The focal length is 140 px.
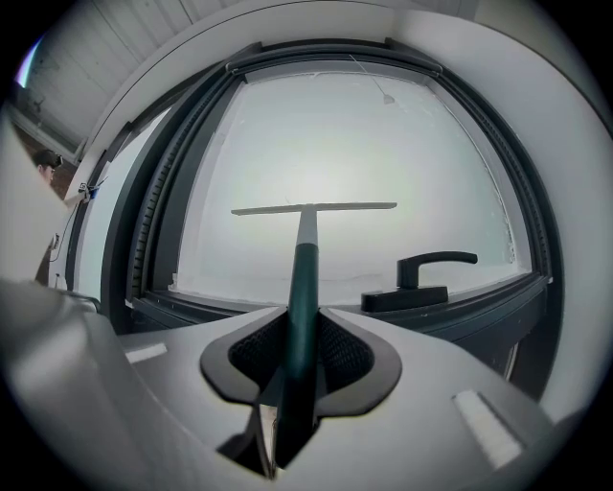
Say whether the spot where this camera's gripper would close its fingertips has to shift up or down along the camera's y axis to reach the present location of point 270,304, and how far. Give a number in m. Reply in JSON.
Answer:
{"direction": "down", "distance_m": 0.033}

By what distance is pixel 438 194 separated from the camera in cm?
20.4

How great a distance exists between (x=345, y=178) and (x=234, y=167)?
220 mm

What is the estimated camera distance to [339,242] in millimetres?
204

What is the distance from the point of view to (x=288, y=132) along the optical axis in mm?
270

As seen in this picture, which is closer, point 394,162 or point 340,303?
point 340,303

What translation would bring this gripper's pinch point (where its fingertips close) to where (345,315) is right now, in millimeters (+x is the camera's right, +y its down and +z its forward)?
(34, -3, -15)

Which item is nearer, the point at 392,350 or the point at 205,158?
the point at 392,350

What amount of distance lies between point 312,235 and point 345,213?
0.102m

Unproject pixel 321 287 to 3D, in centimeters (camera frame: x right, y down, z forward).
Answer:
(2.1, 6.1, 19.1)

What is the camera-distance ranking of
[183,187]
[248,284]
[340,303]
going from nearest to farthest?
[340,303] < [248,284] < [183,187]

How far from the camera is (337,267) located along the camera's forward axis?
0.196 meters

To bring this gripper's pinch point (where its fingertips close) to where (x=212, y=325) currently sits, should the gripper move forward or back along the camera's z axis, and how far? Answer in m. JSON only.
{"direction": "back", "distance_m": 0.044}

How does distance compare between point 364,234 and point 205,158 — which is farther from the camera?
point 205,158

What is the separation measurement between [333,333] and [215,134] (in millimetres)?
482

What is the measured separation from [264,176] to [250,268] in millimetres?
163

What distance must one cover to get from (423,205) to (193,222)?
0.418m

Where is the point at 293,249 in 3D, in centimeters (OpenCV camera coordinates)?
(-1.8, 1.1, 20.8)

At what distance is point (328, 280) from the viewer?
193 mm

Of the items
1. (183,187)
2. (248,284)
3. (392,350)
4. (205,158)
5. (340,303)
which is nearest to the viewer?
(392,350)

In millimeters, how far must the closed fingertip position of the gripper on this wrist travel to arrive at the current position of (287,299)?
92

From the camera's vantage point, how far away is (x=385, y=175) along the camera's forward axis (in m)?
0.222

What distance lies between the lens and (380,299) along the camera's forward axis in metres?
0.142

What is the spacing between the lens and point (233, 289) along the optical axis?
20.4cm

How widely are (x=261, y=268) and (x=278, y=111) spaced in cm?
38.5

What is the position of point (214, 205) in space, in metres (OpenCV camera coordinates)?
(-0.172, -0.068, 0.243)

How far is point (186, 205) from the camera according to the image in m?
0.244
